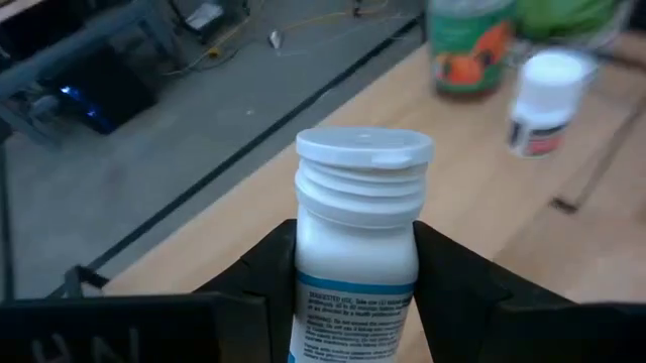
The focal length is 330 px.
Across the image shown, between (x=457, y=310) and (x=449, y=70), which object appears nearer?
(x=457, y=310)

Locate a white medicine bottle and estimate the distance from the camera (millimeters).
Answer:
[357, 233], 85 millimeters

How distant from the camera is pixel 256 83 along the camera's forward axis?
6.234 feet

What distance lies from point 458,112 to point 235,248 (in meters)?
0.222

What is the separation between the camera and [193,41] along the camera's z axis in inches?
92.67

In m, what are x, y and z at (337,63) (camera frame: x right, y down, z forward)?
(0.066, -0.686, 1.830)

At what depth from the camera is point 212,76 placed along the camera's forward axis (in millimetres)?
2077

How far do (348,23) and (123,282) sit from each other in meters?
2.180

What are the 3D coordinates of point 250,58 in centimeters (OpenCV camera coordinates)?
(-48.6, -82.0, 211.4)

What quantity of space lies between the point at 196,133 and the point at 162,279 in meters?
1.601

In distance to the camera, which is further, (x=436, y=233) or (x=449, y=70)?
(x=449, y=70)

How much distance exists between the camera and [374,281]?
0.085 metres

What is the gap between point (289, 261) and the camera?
0.087 metres

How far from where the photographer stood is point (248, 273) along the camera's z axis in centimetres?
7.1

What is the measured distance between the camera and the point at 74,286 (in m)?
0.248

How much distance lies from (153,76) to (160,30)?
1.269 ft

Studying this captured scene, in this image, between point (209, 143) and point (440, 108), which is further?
point (209, 143)

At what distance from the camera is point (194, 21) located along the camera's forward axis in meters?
2.244
